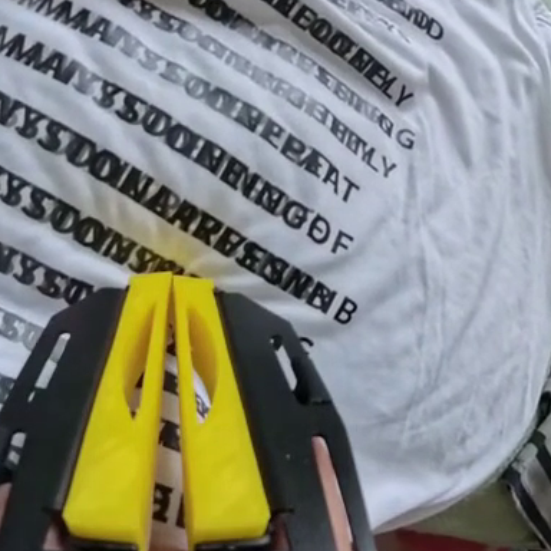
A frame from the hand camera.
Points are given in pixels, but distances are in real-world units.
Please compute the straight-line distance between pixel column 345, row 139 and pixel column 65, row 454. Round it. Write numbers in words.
Sixteen centimetres.
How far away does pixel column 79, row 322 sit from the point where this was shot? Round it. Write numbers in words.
Nine centimetres.
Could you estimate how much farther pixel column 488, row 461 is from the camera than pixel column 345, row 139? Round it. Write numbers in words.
Five centimetres.
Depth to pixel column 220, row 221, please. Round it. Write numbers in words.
Fifteen centimetres.
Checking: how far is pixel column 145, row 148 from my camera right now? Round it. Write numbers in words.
Thirteen centimetres.
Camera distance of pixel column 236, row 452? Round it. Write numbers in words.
Seven centimetres.
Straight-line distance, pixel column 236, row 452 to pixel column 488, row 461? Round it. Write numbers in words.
Twenty-four centimetres.
